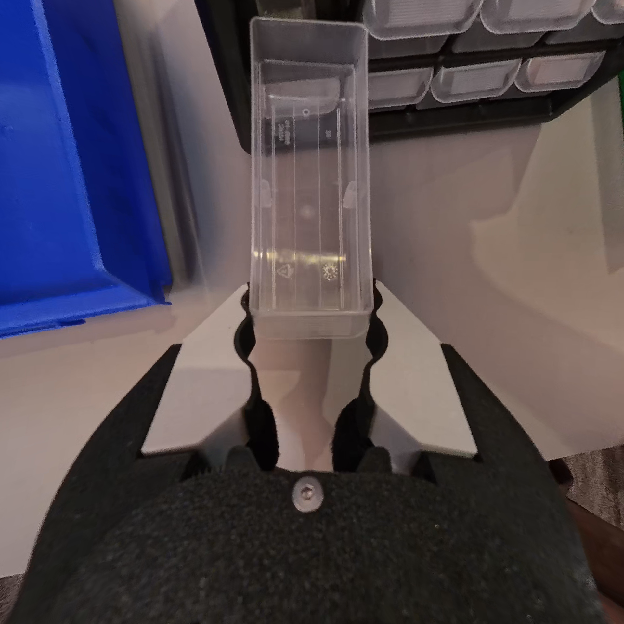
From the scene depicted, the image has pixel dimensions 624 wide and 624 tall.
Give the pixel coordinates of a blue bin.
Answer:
(67, 169)

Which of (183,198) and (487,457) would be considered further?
(183,198)

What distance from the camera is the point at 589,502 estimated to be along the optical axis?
96.5cm

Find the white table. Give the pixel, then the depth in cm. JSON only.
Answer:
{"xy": [473, 270], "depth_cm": 23.4}

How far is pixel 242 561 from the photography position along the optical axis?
0.042 meters

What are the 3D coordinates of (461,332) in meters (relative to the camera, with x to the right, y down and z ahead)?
(0.134, 0.019, 0.235)

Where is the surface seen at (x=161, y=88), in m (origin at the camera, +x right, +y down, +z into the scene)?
(-0.120, -0.178, 0.208)

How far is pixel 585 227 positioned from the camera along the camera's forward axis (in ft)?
0.787

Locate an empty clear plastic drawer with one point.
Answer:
[309, 169]

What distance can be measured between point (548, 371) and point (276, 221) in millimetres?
278

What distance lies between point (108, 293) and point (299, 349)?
0.454 ft

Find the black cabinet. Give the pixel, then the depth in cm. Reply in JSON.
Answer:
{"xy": [473, 111], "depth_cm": 20.8}

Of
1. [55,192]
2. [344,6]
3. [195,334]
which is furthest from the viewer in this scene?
[55,192]

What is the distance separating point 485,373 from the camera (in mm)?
238

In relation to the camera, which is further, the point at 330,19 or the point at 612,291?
the point at 612,291

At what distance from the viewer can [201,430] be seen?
0.064 m

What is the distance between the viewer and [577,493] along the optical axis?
963 millimetres

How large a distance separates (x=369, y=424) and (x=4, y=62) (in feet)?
1.148

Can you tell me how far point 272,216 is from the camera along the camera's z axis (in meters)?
0.142

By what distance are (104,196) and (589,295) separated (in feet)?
1.241

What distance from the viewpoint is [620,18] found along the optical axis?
5.30 inches
